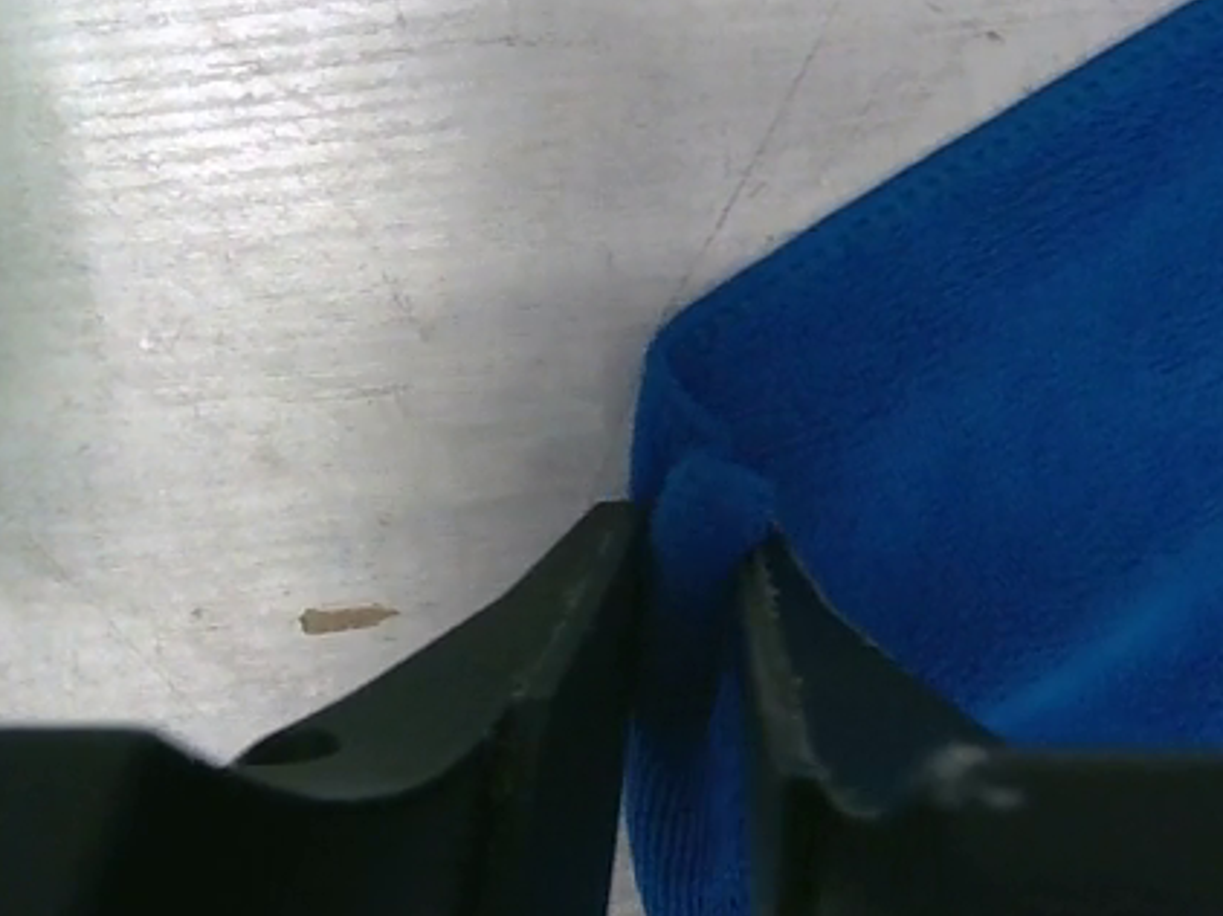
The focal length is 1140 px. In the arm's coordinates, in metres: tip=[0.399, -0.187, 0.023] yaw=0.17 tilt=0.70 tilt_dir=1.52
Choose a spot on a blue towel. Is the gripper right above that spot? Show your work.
Blue towel: at (1207, 410)
Where the gripper would land: (682, 536)
Offset right in the image ~ 0.079 m
Offset up in the image ~ 0.013 m
Image right, in the arm's axes = (cos(yaw), sin(yaw)) = (cos(0.17), sin(0.17)) = (0.986, 0.169)
Image up, in the arm's axes = (-sin(yaw), cos(yaw)) = (-0.169, 0.986)
Move = offset right * image right + offset up * image up = 0.079 * (0.986, 0.169) + 0.013 * (-0.169, 0.986) = (0.076, 0.026) m
New position = tip + move = (0.399, -0.187) + (0.076, 0.026) = (0.475, -0.161) m
Length of the move = sqrt(0.076**2 + 0.026**2) = 0.080 m
Lined up (within 0.02 m)? 0.080 >= 0.02, so no
